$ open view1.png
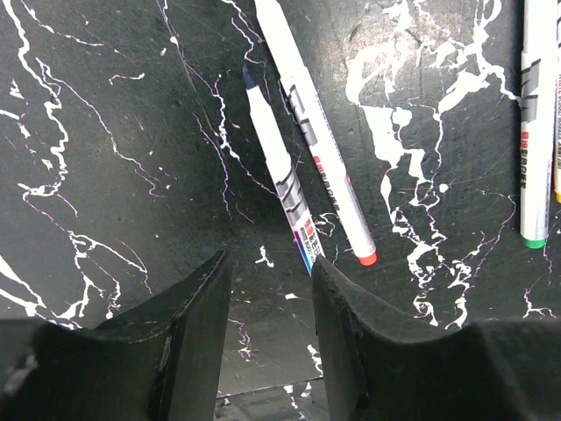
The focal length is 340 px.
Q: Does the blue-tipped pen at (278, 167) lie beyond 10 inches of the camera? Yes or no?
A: No
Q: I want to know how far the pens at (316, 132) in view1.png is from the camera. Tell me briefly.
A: 5.0 inches from the camera.
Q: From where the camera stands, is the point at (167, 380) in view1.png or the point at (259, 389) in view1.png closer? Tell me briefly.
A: Going with the point at (167, 380) in view1.png.
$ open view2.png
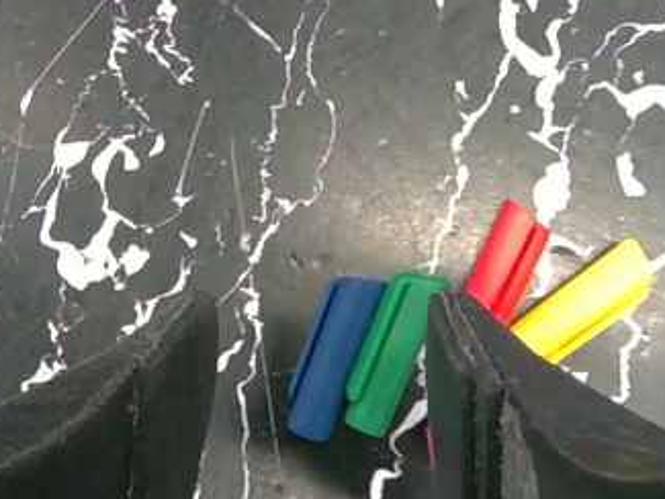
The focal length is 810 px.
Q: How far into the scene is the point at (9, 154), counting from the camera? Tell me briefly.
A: It's about 8.7 inches away.
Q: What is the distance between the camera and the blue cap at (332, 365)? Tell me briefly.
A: The blue cap at (332, 365) sits about 7.9 inches away.
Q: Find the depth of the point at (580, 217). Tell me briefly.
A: 7.9 inches, roughly.
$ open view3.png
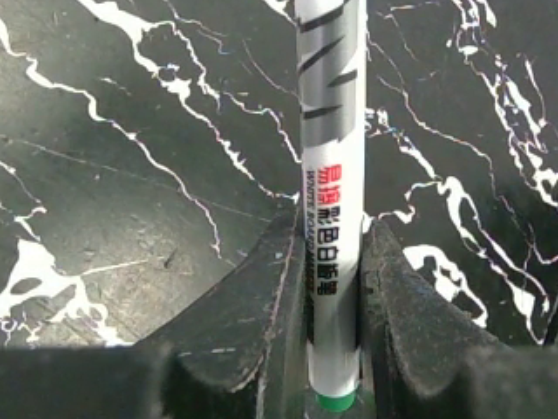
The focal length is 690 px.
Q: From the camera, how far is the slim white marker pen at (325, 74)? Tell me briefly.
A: 3.7 inches or so.
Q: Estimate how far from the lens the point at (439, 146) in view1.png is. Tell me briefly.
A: Roughly 5.6 inches.
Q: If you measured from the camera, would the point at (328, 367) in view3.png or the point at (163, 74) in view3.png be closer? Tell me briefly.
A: The point at (328, 367) in view3.png, it seems.
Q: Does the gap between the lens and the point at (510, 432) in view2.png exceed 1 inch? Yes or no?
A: Yes
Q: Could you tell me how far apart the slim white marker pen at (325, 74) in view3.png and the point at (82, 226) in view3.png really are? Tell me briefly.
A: Roughly 6.8 inches.
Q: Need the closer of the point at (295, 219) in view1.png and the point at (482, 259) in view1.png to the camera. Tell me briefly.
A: Should be the point at (295, 219) in view1.png.
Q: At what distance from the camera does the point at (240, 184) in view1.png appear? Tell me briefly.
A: Depth: 5.9 inches.
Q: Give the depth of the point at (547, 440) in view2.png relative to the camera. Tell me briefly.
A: 3.0 inches or so.
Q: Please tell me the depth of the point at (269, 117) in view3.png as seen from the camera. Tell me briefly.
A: Estimated at 11.7 inches.
